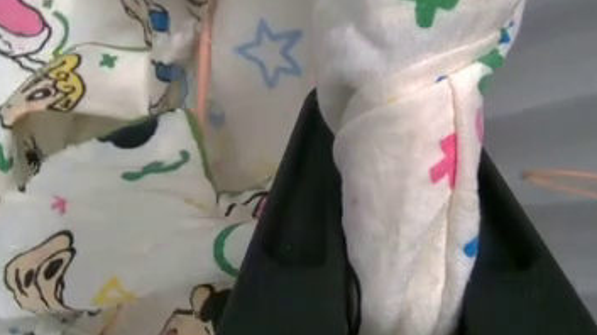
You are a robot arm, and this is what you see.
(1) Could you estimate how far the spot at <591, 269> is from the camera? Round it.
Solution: 44 inches
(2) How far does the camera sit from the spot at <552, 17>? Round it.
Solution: 43 inches
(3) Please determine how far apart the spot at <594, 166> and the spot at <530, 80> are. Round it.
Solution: 9 inches
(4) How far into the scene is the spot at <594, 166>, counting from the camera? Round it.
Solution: 42 inches
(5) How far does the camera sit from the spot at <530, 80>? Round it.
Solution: 45 inches
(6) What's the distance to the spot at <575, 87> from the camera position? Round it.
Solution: 43 inches
